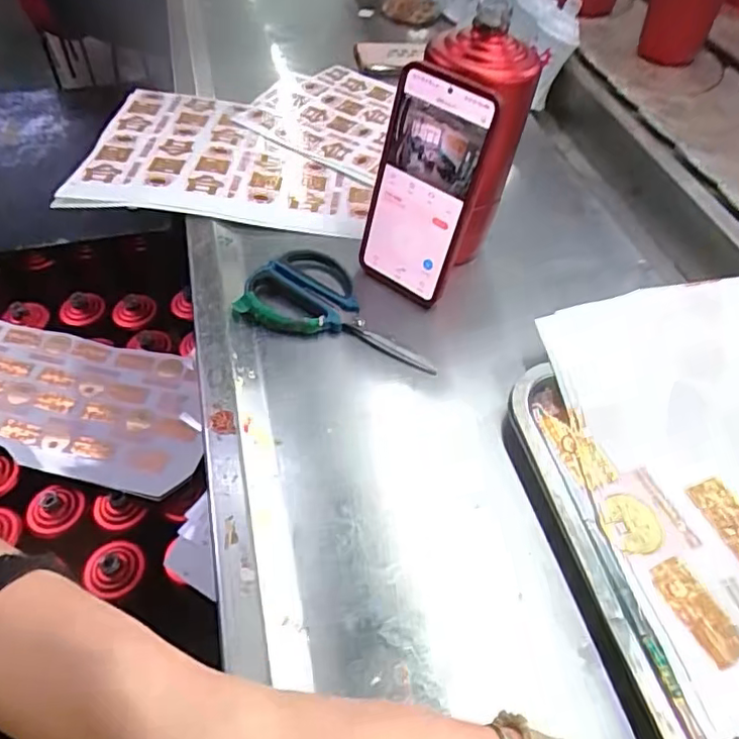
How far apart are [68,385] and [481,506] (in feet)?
2.465

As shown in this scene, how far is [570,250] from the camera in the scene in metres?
0.594

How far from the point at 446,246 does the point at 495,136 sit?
0.087m

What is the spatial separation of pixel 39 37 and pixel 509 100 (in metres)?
1.638

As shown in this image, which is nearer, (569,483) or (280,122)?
(569,483)

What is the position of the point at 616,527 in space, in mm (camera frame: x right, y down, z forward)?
(156, 100, 376)

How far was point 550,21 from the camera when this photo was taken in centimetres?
76.5

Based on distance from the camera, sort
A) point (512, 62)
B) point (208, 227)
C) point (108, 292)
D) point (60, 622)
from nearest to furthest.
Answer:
point (60, 622), point (512, 62), point (208, 227), point (108, 292)

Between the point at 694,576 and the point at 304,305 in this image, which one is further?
the point at 304,305

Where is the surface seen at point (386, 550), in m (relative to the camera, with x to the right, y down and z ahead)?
(0.010, 0.109, 0.358)

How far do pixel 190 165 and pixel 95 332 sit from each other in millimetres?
564

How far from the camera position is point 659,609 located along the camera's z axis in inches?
13.74

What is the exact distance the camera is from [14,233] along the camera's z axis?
43.56 inches

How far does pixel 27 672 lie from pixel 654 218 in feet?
2.173

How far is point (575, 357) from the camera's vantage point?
0.442 metres

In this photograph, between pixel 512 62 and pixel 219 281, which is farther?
pixel 219 281

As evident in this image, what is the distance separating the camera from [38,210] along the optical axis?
111.1 cm

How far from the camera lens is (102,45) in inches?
57.28

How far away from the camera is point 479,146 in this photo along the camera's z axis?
41.5cm

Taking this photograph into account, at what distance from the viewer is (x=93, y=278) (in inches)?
45.55

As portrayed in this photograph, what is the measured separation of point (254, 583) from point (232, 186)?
384mm

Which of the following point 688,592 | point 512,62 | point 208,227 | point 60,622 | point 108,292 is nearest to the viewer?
point 60,622

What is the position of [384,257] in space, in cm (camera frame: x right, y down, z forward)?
(1.2, -9.4, 50.4)
